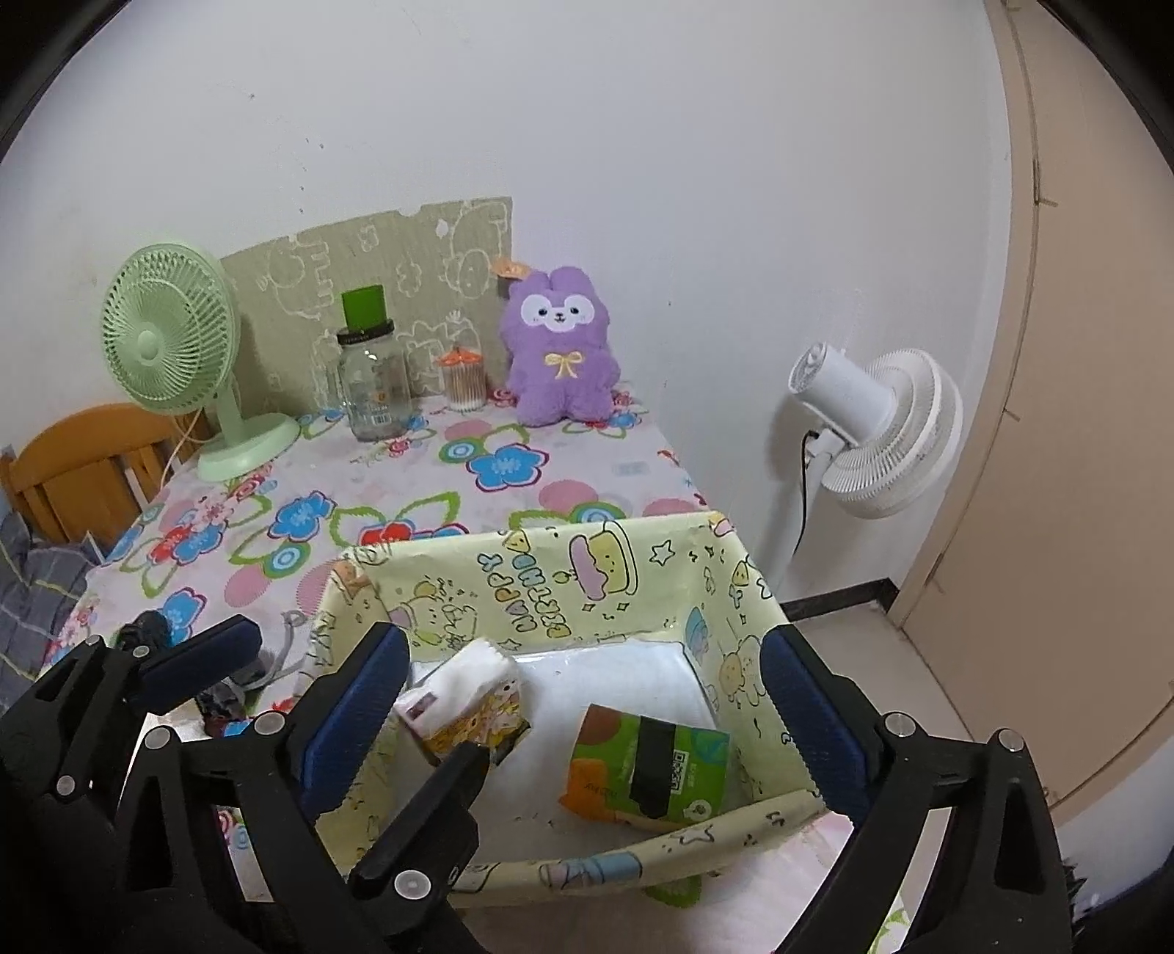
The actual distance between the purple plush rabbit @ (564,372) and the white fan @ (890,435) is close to 47 centimetres.
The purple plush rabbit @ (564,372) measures 12 centimetres across.
